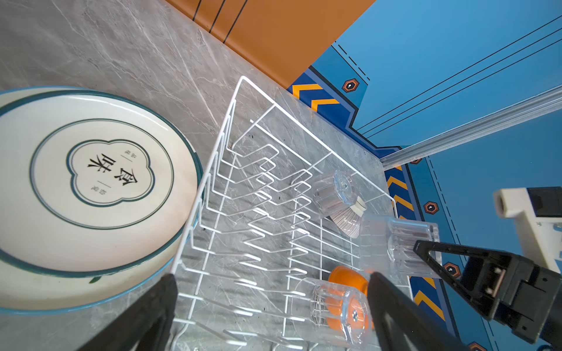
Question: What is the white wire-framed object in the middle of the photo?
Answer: A dish rack

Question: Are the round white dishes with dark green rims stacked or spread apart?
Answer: They are stacked on top of each other.

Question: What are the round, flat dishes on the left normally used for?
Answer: Serving food

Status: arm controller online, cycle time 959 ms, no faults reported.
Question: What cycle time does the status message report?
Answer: The reported cycle time is 959 ms.

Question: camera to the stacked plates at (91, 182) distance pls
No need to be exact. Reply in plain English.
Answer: I'd estimate 197 millimetres.

